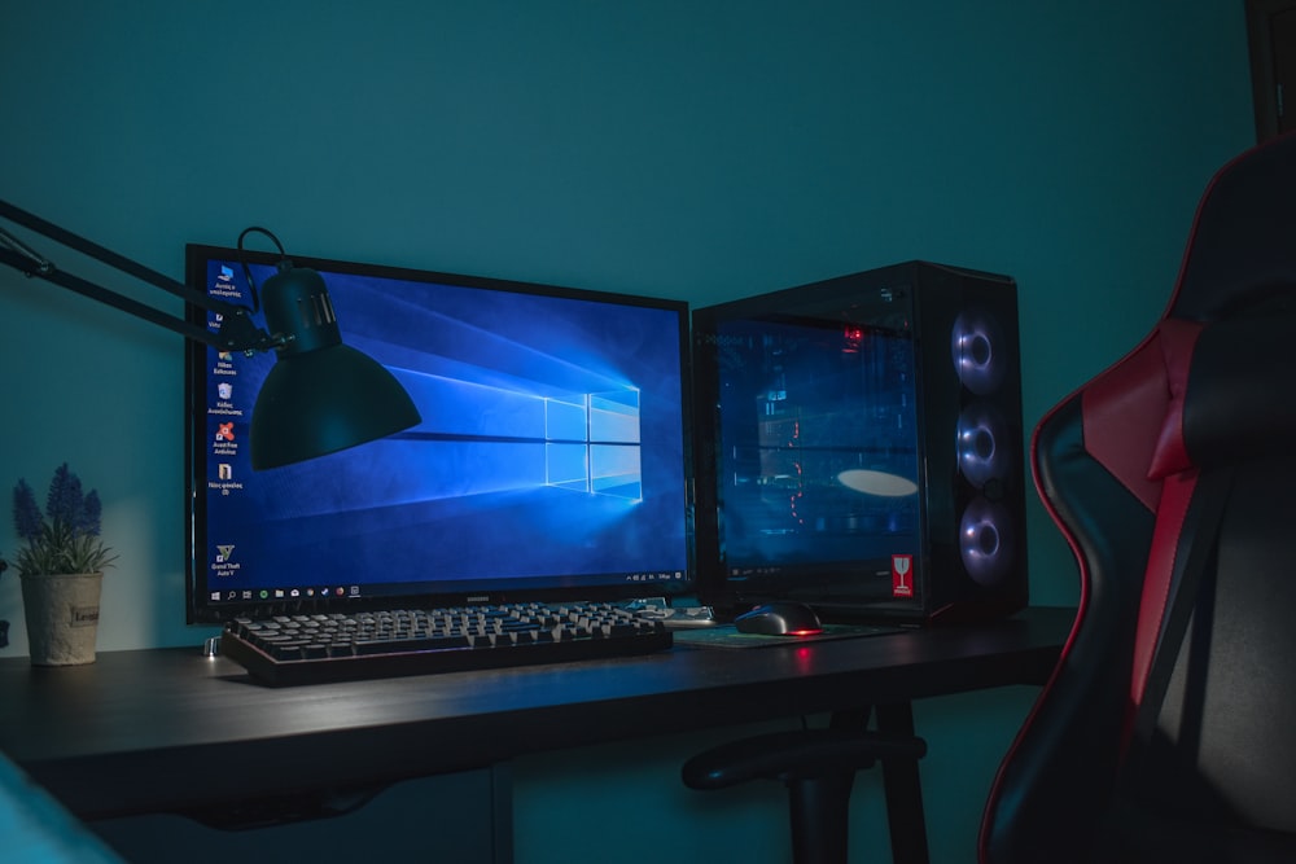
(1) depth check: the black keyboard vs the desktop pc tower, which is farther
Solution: the desktop pc tower
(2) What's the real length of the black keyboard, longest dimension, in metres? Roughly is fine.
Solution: 0.4 metres
